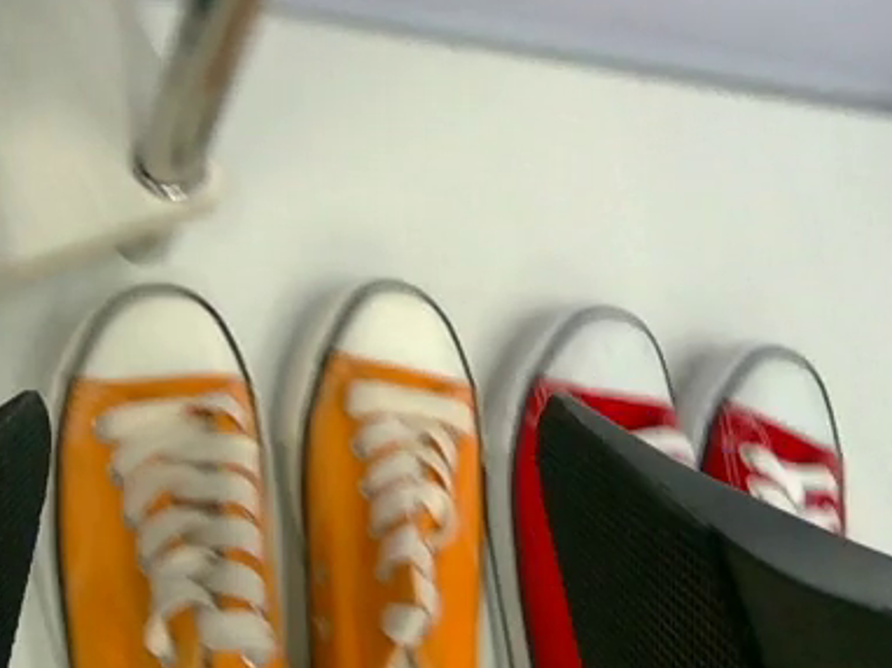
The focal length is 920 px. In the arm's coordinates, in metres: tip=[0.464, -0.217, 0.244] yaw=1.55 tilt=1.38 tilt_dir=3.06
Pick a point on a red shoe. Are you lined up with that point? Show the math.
Red shoe: pixel (760, 414)
Going straight down, the gripper lands at: (132, 603)
Error right in the image ≈ 0.280 m
Error up in the image ≈ 0.101 m
Image right, in the arm's axes = (cos(yaw), sin(yaw)) = (cos(1.55), sin(1.55)) = (0.021, 1.000)
Image up, in the arm's axes = (-sin(yaw), cos(yaw)) = (-1.000, 0.021)
Move = error right × image right + error up × image up = 0.280 × (0.021, 1.000) + 0.101 × (-1.000, 0.021) = (-0.095, 0.282) m
Goal = tip + move = (0.464, -0.217) + (-0.095, 0.282) = (0.369, 0.065) m
Distance to move = √((-0.095)² + 0.282²) = 0.298 m
Lined up (within 0.02 m)? 0.298 ≥ 0.02, so no
